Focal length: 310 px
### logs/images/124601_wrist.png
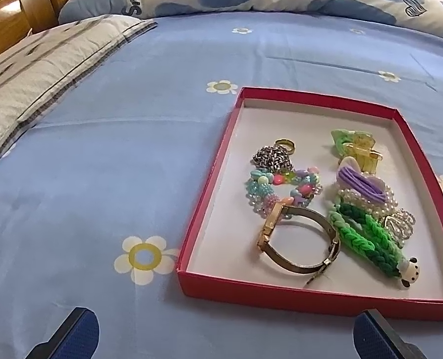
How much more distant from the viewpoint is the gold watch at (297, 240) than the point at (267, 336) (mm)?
59 mm
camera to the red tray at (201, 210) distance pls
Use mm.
232 mm
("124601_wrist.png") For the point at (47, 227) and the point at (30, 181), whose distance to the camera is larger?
The point at (30, 181)
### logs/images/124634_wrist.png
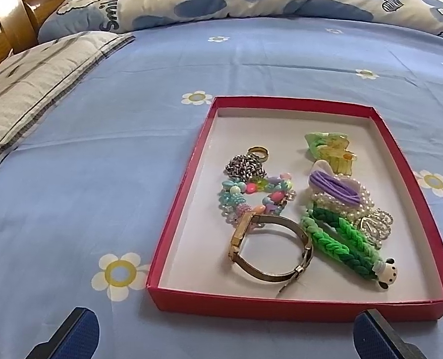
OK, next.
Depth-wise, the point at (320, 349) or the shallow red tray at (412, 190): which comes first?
The point at (320, 349)
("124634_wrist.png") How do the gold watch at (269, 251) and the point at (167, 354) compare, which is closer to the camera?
The point at (167, 354)
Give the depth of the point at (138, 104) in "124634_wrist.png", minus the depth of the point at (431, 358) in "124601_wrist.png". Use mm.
312 mm
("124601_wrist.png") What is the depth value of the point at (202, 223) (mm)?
239 mm
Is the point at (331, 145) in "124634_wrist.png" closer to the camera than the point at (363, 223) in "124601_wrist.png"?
No
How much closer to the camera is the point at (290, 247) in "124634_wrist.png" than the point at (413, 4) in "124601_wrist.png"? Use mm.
501 mm
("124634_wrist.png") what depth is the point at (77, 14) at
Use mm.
772 mm
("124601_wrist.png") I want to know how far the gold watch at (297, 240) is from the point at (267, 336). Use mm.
84 mm
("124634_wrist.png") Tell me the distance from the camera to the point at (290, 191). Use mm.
277 mm
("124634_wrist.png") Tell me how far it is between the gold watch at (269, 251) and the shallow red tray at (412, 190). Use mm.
152 mm
